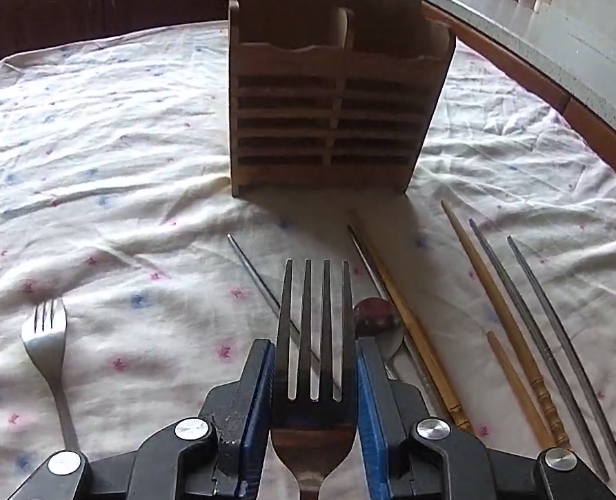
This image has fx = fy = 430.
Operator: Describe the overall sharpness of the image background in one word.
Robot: Soft
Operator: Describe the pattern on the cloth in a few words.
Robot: Small pink and blue motifs
Operator: What's the range from the camera to pixel (x=392, y=107)? In cm, please. Leave out the unit.
Robot: 27.7
Operator: nearer the camera? the fork at (x=313, y=414) or pixel (x=585, y=420)
Robot: fork at (x=313, y=414)
Operator: which of the wooden holder at (x=331, y=108) and the spoon at (x=383, y=318) does the camera see from farther away
Robot: wooden holder
Operator: I want to know how far the wooden holder at (x=331, y=108) is from pixel (x=392, y=107). In cm, please. Leave out the unit.
Robot: 4.4
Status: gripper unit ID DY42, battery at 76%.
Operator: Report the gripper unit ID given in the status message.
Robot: Unit ID DY42
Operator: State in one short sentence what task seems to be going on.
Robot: The gripper seems to be picking up utensils to put in a wooden holder.
